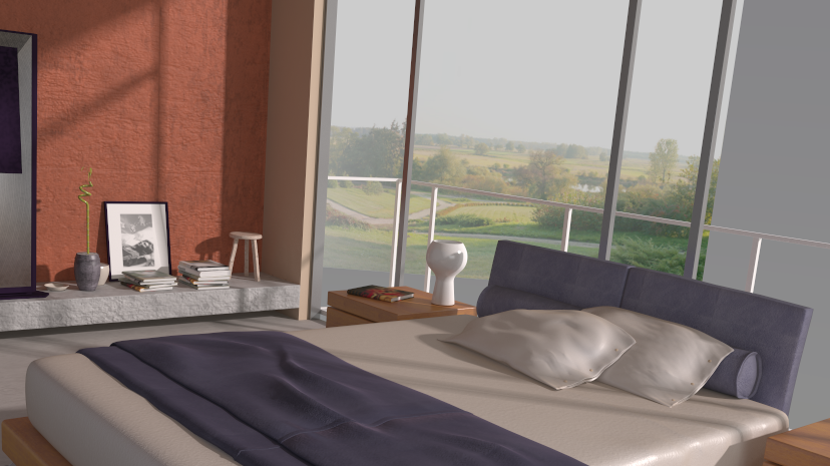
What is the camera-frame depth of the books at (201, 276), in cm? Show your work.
Edge pixels: (180, 275), (229, 274)
Physical size across the view ≈ 35.2 cm
Apparent size = sqrt((229 - 180)^2 + (275 - 274)^2) = 49 px
Focal length ≈ 890 px
Depth = focal length * physical size / apparent size = 890 * 35.2 / 49 = 639.3 cm
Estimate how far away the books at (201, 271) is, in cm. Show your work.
Edge pixels: (178, 268), (230, 275)
Physical size across the view ≈ 37.8 cm
Apparent size = sqrt((230 - 178)^2 + (275 - 268)^2) = 52 px
Depth = focal length * physical size / apparent size = 890 * 37.8 / 52 = 647.0 cm
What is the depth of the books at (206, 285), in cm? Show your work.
Edge pixels: (178, 283), (229, 286)
Physical size across the view ≈ 37.2 cm
Apparent size = sqrt((229 - 178)^2 + (286 - 283)^2) = 51 px
Depth = focal length * physical size / apparent size = 890 * 37.2 / 51 = 649.2 cm
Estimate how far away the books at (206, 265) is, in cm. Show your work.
Edge pixels: (178, 266), (225, 265)
Physical size across the view ≈ 33.6 cm
Apparent size = sqrt((225 - 178)^2 + (266 - 265)^2) = 47 px
Depth = focal length * physical size / apparent size = 890 * 33.6 / 47 = 636.3 cm
